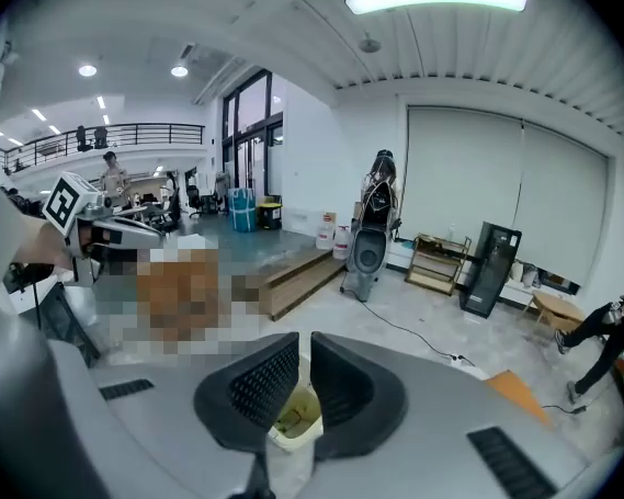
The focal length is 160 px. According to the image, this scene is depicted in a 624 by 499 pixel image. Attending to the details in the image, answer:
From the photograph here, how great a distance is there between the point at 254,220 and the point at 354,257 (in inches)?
102.83

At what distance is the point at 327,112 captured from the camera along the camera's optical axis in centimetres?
257.7

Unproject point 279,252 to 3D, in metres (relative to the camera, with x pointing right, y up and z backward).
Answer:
(-0.474, -0.046, -2.367)

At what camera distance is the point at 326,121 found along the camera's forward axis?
8.673 ft

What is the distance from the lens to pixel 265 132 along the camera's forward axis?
12.557 feet

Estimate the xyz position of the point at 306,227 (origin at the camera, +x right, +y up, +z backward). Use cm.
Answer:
(-10.7, 43.7, -329.1)

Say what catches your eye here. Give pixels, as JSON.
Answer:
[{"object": "trash bin", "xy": [287, 437]}]

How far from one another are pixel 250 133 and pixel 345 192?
370.5 centimetres

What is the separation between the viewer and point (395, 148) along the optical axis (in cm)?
217.5

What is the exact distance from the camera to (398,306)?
173.3 cm

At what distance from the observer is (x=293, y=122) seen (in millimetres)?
3035

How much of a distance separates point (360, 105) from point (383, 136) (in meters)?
0.687

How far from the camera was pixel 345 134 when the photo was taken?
2.525m

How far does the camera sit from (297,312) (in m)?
1.619

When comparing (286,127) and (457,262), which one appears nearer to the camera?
(457,262)

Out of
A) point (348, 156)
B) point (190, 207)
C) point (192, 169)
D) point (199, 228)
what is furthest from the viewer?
point (192, 169)

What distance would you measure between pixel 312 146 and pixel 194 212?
5775 millimetres

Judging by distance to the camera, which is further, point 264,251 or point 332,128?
point 332,128
